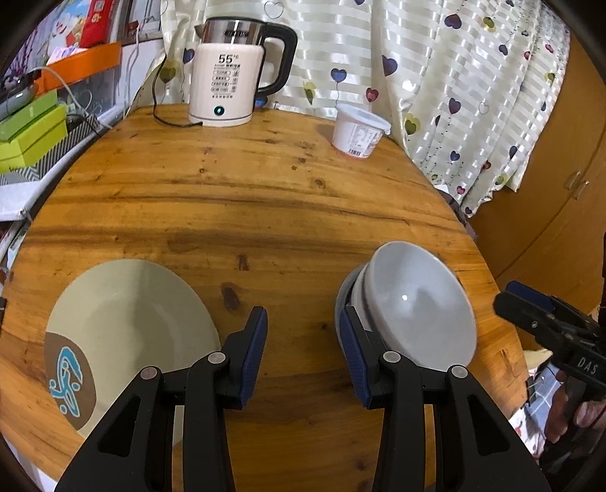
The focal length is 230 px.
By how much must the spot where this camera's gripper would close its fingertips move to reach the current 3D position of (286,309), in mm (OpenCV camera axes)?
(-13, 14, 72)

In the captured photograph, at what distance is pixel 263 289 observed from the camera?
20.9 centimetres

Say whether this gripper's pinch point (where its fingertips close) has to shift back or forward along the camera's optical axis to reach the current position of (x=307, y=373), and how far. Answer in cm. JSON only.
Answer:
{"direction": "forward", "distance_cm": 4.0}

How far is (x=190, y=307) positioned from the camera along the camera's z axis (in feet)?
0.487

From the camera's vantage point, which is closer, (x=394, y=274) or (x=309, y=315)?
(x=394, y=274)

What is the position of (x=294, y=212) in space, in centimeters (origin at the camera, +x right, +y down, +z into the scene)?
(-0.8, -5.0, 28.3)

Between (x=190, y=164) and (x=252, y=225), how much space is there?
153 millimetres

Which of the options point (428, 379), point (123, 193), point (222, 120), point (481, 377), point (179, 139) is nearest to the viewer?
point (428, 379)

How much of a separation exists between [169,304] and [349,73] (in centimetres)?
69.8

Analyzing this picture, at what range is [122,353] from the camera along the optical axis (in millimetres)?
121

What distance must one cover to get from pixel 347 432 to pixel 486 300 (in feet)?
0.999

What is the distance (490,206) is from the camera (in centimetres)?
79.2

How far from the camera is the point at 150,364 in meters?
0.122

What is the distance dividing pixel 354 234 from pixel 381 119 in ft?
1.047

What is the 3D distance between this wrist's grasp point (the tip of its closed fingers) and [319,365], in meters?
0.076

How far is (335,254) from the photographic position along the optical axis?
258 mm

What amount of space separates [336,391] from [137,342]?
0.523 ft

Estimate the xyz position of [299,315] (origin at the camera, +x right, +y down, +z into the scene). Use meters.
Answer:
(-0.002, 0.054, 0.202)

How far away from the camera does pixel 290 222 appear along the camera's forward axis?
0.887ft

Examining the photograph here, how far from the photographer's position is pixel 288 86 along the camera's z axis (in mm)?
493

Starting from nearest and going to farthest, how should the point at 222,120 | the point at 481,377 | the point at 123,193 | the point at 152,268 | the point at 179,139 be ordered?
the point at 152,268
the point at 481,377
the point at 123,193
the point at 179,139
the point at 222,120

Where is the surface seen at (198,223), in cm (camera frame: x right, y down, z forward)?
(-11.2, -3.3, 23.5)

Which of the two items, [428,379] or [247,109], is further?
[247,109]

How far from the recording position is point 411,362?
7.2 centimetres

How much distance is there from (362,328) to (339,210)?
0.233 m

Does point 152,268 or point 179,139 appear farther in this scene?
point 179,139

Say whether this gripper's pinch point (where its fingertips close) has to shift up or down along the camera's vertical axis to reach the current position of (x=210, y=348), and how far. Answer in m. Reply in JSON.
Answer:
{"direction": "down", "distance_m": 0.027}
